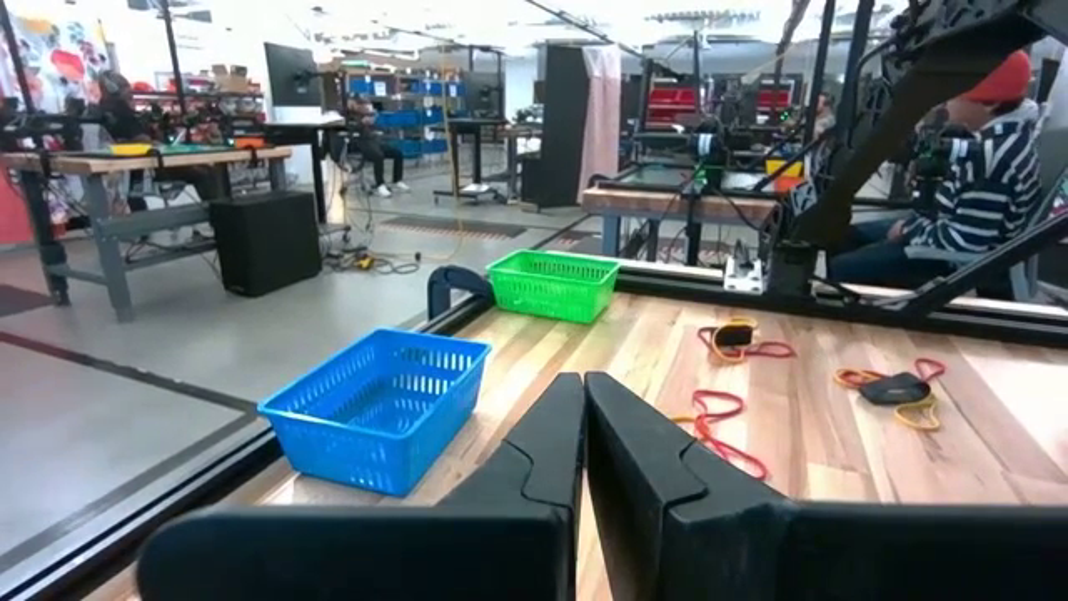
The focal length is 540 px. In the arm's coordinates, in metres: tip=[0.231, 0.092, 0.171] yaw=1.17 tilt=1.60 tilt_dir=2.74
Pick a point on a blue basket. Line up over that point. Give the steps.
Blue basket: pixel (394, 399)
Where the gripper would land: below the image
Error right in the image ≈ -0.137 m
Error up in the image ≈ 0.324 m
Image right, in the arm's axes = (cos(yaw), sin(yaw)) = (cos(1.17), sin(1.17)) = (0.390, 0.921)
Image up, in the arm's axes = (-sin(yaw), cos(yaw)) = (-0.921, 0.390)
Move = error right × image right + error up × image up = -0.137 × (0.390, 0.921) + 0.324 × (-0.921, 0.390) = (-0.352, 0.000) m
New position = tip + move = (0.231, 0.092) + (-0.352, 0.000) = (-0.121, 0.092) m
Distance to move = √((-0.352)² + 0.000²) = 0.352 m
Lined up before the move (within 0.02 m)? 0.352 ≥ 0.02, so no
